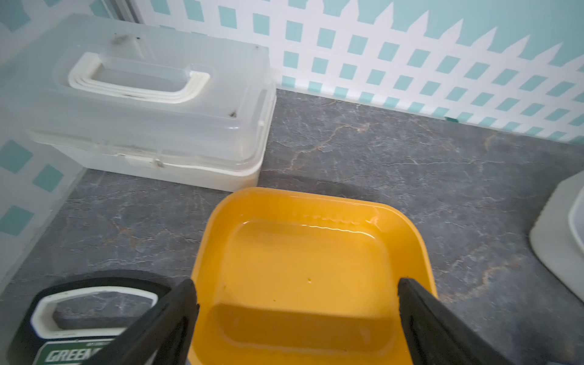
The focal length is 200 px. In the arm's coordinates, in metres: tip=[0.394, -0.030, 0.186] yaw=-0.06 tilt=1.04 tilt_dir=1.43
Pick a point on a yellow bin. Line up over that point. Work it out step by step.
Yellow bin: at (315, 199)
Where the gripper would land: (275, 306)
Error right in the picture ≈ 0.043 m
Error up in the picture ≈ 0.103 m
Picture right, in the arm's axes = (cos(yaw), sin(yaw)) = (cos(-0.06), sin(-0.06)) = (0.998, -0.060)
Picture up, in the arm's axes = (-sin(yaw), cos(yaw)) = (0.060, 0.998)
Move = error right × picture right + error up × picture up = 0.043 × (0.998, -0.060) + 0.103 × (0.060, 0.998) = (0.049, 0.100) m
Target = tip + move = (0.394, -0.030) + (0.049, 0.100) = (0.443, 0.070) m
Distance to move = √(0.049² + 0.100²) = 0.111 m
Lined up to begin with (within 0.02 m)? 0.111 ≥ 0.02, so no
